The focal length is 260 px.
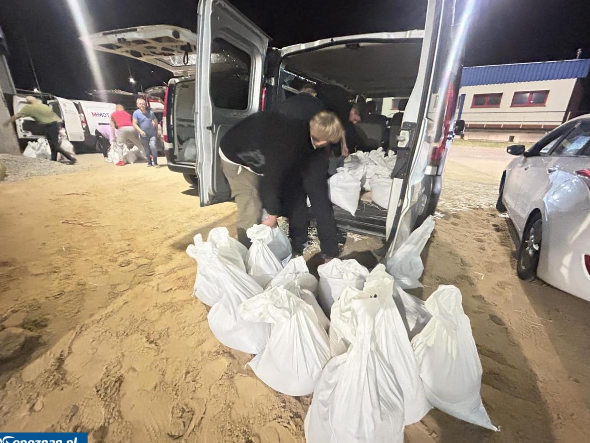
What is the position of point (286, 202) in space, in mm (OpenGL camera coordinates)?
(-77, 183, -2481)

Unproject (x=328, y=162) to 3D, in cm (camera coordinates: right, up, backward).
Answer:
(30, 52, -231)

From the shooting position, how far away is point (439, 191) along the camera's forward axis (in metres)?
3.16

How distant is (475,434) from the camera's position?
3.83 feet

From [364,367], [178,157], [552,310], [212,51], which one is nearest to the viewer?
[364,367]

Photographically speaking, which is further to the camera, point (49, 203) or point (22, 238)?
point (49, 203)

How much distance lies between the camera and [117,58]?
12727 mm

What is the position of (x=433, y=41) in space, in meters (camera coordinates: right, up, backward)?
(0.87, 1.13, -1.62)

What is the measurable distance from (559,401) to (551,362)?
0.94ft

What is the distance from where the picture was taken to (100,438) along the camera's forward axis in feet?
3.70

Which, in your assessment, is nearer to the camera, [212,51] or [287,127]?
[287,127]

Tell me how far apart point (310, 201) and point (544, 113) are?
23.0 m

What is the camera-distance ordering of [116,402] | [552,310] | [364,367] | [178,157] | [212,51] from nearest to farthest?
1. [364,367]
2. [116,402]
3. [552,310]
4. [212,51]
5. [178,157]

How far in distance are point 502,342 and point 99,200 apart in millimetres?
5076

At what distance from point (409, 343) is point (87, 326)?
190 cm

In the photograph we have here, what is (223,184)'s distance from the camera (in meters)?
2.62

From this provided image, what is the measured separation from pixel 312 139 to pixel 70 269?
7.66 ft

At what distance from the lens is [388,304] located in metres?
1.14

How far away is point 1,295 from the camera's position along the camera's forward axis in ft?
6.35

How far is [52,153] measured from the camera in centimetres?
639

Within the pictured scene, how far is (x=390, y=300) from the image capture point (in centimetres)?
115

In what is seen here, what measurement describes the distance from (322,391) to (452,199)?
4.52 metres
